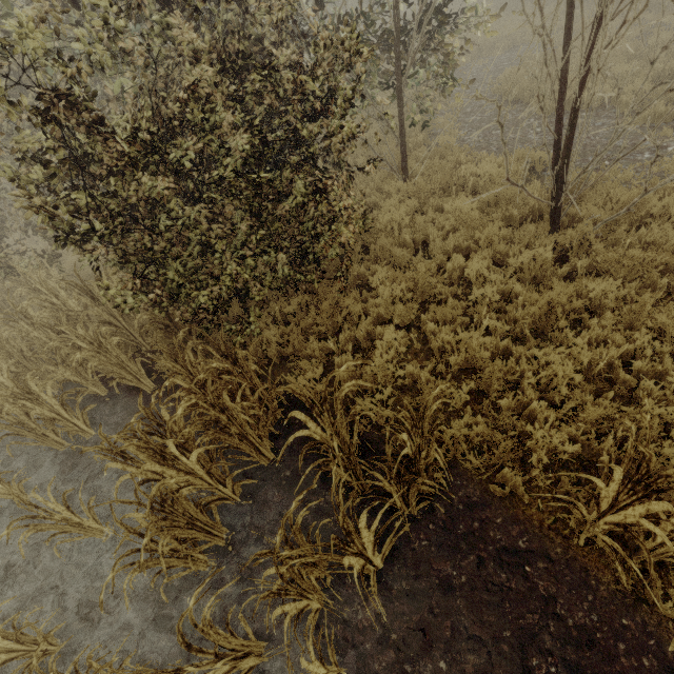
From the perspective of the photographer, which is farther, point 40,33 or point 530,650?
point 530,650

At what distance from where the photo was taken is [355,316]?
5.50 metres

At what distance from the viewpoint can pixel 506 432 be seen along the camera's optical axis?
396 centimetres

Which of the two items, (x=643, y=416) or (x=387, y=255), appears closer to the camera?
(x=643, y=416)

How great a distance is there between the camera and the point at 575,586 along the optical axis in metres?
2.96

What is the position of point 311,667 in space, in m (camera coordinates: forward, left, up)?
(2.40, 0.18, -2.35)

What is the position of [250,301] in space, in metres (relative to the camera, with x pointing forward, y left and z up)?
(6.21, 1.60, 0.65)

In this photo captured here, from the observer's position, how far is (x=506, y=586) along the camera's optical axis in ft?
10.1

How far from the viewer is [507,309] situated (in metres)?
4.72

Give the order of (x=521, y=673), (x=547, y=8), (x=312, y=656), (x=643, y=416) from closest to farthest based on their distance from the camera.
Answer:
(x=643, y=416) < (x=312, y=656) < (x=521, y=673) < (x=547, y=8)

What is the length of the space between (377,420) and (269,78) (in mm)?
4057

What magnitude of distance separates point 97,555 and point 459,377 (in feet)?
17.0

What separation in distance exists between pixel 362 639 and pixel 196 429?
2.48 m

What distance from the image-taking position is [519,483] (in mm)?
3363

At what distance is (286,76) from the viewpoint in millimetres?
3352

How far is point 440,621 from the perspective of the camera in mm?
3029

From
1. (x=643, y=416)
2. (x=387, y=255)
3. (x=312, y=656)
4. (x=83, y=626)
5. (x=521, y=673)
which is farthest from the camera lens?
(x=387, y=255)

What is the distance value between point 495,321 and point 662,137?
681cm

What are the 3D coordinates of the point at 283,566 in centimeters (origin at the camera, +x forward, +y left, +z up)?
(264, 42, -179)

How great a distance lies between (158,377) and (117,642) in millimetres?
3661

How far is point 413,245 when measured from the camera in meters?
6.56

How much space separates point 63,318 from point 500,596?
22.0 feet

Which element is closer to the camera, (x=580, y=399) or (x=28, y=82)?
(x=580, y=399)
